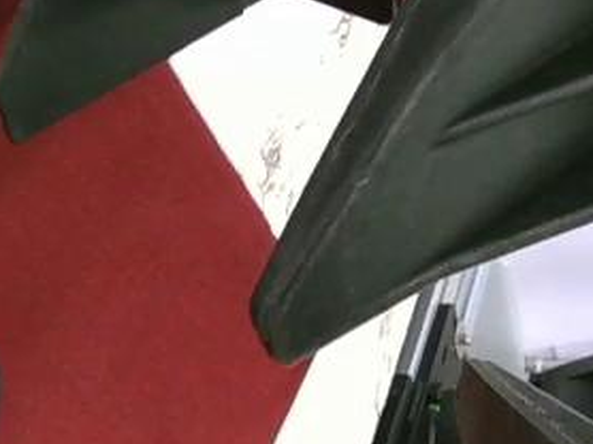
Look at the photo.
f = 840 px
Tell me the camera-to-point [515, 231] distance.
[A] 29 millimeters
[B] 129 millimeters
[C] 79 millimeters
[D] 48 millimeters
B
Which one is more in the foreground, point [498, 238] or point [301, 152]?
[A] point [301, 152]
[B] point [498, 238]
B
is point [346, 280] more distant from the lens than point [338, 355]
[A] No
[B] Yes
A
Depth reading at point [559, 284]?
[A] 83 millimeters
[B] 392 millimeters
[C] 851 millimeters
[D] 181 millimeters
C
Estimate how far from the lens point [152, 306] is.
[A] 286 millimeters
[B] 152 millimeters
A
